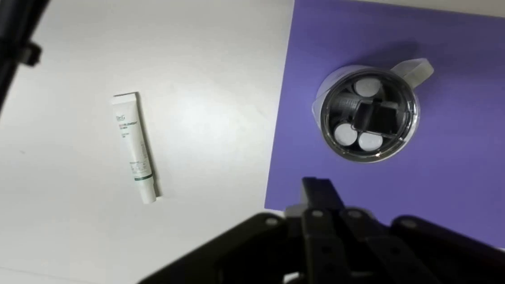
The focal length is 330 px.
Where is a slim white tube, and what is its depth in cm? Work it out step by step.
Position in the image: (123, 101)
Edges: (123, 95), (145, 203)
Apparent size = √((145 - 123)² + (203 - 95)²) = 110 px
Physical size ≈ 14.2 cm
Distance from the camera = focal length × physical size / apparent size = 330 × 14.2 / 110 = 42.6 cm
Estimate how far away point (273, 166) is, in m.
0.42
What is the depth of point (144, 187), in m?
0.43
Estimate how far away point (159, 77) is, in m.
0.41
